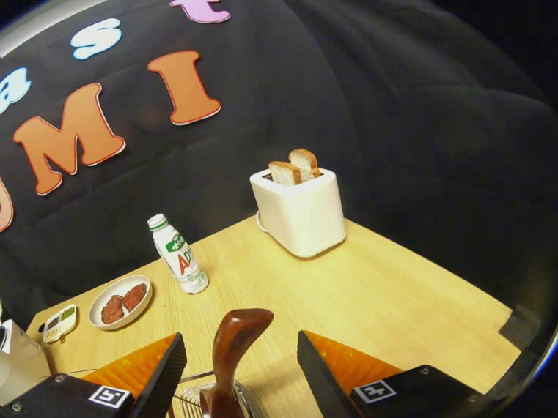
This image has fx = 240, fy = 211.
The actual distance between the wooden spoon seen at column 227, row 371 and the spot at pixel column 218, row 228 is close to 71.6 cm.
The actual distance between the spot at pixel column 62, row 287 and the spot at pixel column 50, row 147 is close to 61.5 cm.
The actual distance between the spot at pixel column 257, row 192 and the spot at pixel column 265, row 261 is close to 17.4 cm.
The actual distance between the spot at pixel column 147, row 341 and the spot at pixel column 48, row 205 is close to 62.7 cm.
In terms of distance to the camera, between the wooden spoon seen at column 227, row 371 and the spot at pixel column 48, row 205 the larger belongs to the spot at pixel column 48, row 205.
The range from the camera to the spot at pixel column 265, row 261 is 49.2 cm.
